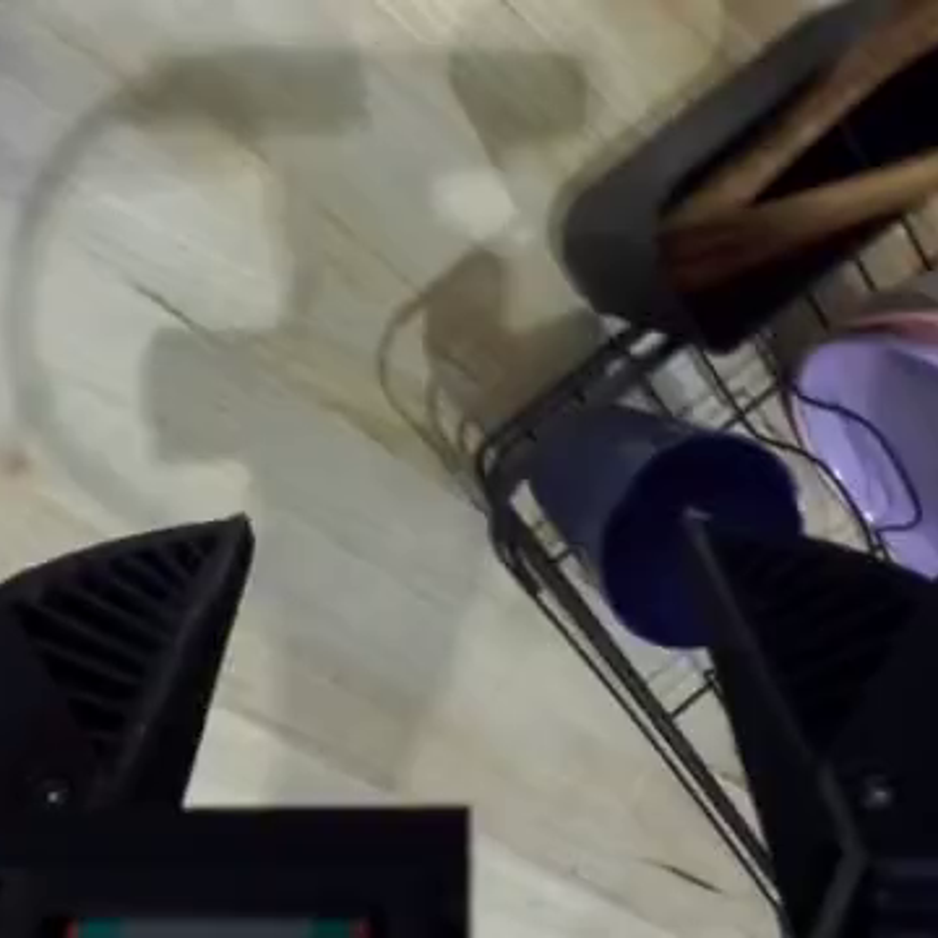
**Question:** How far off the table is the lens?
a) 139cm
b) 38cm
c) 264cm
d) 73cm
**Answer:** b

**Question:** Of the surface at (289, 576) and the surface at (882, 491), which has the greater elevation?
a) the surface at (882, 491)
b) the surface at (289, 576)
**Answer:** a

